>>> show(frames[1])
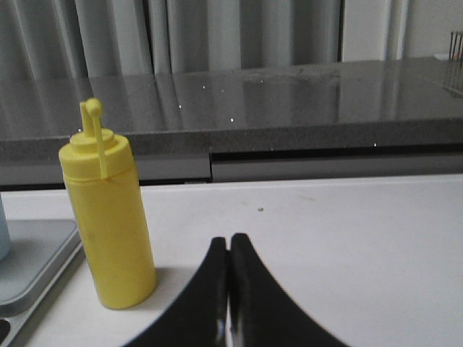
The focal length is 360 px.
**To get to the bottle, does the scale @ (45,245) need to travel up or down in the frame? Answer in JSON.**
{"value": "up"}

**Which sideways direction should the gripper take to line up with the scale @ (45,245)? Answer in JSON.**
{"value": "left"}

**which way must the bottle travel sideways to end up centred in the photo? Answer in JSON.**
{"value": "right"}

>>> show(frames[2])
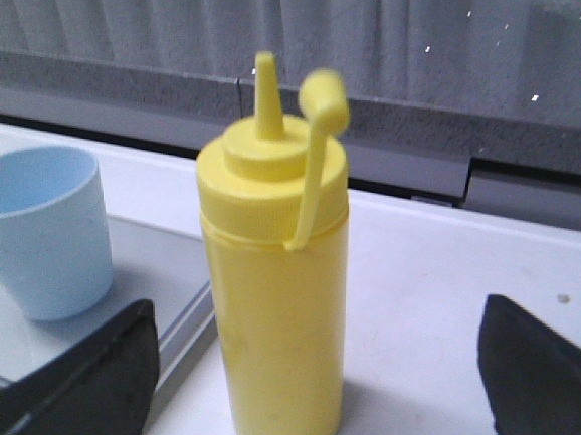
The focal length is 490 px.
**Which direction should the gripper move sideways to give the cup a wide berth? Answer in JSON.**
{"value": "right"}

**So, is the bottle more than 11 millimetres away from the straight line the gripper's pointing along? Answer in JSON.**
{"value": true}

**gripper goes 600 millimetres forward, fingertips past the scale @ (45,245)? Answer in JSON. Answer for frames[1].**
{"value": true}

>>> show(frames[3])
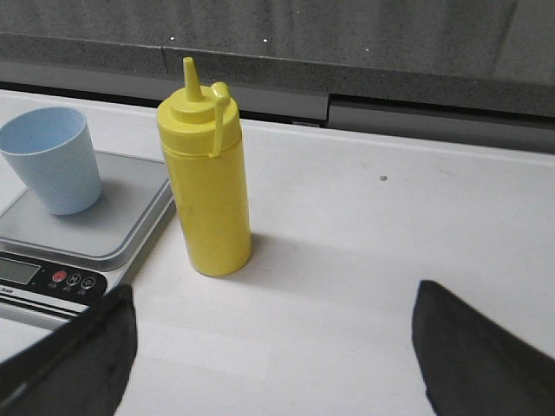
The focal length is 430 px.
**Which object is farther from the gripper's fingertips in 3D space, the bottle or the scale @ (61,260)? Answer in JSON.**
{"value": "scale"}

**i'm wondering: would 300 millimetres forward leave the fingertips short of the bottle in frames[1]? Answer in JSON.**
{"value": false}

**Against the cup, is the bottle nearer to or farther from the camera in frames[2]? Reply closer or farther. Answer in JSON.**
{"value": "closer"}

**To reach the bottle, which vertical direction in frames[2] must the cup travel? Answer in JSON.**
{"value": "up"}

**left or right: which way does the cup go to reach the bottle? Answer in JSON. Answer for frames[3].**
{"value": "right"}

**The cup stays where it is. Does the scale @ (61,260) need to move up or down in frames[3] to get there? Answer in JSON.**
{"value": "up"}

